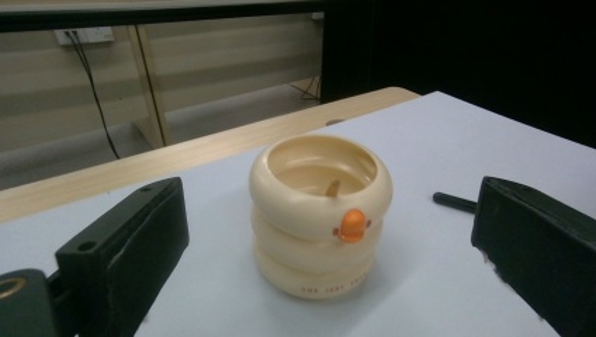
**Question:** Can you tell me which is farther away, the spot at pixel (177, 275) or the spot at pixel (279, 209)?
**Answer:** The spot at pixel (177, 275)

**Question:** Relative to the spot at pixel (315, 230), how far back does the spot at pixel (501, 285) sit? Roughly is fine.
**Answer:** 7 centimetres

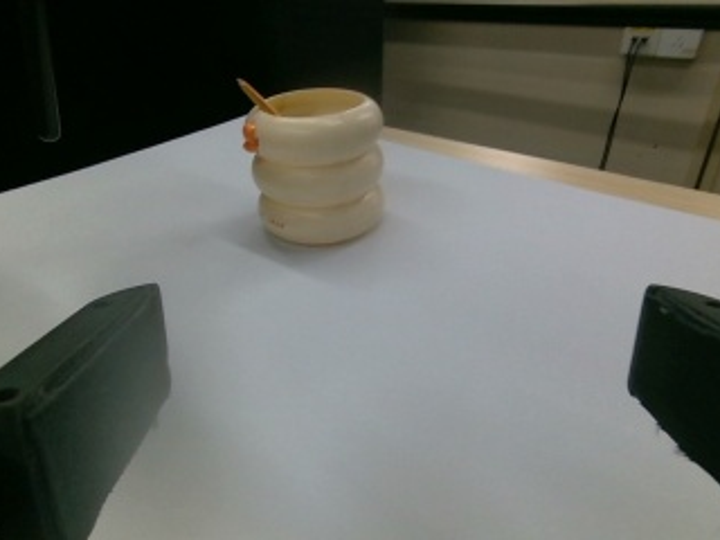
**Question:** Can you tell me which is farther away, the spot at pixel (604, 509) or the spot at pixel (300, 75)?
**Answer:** The spot at pixel (300, 75)

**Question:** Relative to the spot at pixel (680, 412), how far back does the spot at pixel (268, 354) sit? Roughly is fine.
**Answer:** 20 centimetres

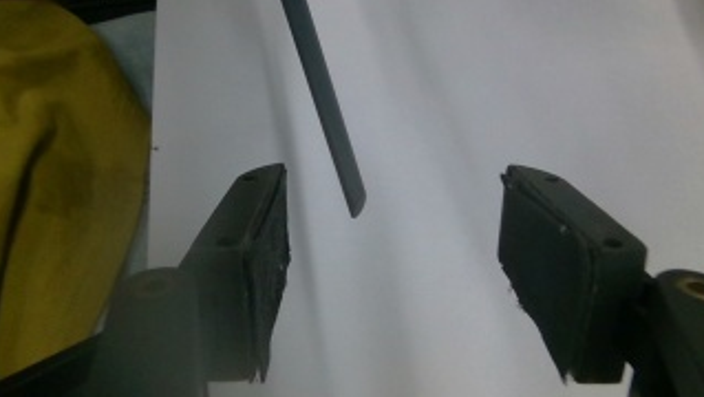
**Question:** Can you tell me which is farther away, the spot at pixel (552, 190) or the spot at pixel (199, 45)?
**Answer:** The spot at pixel (199, 45)

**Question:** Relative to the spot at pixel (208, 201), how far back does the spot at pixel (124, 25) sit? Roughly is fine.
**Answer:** 15 centimetres

